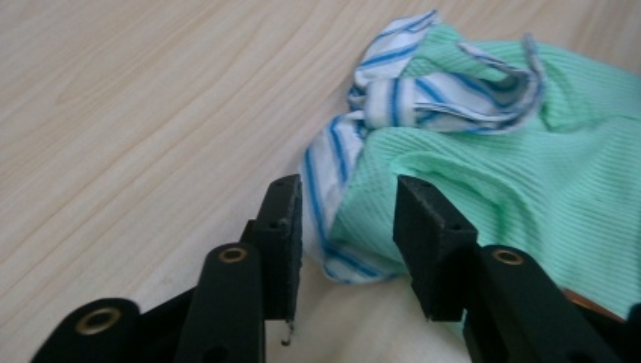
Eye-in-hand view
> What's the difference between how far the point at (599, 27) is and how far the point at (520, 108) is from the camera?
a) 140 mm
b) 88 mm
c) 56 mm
c)
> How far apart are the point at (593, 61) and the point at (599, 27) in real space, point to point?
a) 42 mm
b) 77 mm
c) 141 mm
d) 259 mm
a)
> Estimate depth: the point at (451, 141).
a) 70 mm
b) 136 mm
b)
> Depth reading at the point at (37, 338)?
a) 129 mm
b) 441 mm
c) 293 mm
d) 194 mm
a)
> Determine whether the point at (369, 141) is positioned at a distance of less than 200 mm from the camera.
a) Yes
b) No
a)
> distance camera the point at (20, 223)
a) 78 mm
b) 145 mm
b)
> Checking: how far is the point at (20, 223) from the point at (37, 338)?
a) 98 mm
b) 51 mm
b)
